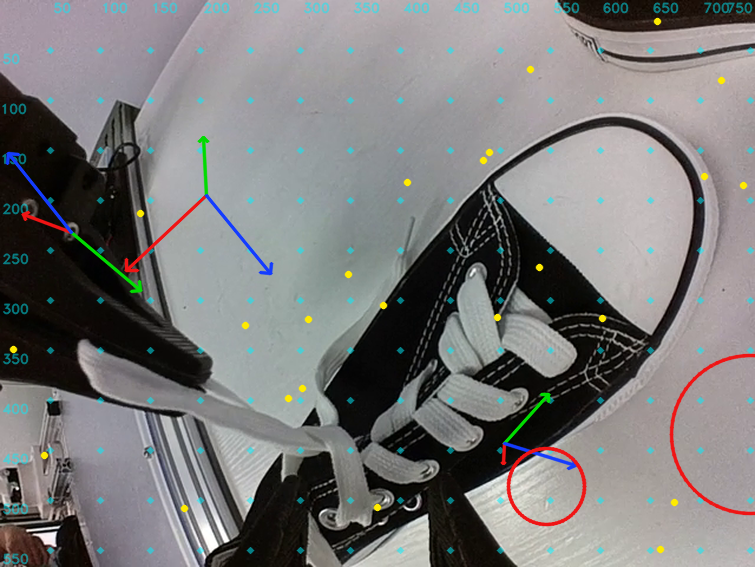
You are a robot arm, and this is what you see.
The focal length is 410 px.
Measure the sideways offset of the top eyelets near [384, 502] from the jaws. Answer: right: 0.2cm
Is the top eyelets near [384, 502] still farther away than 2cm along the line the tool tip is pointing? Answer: no
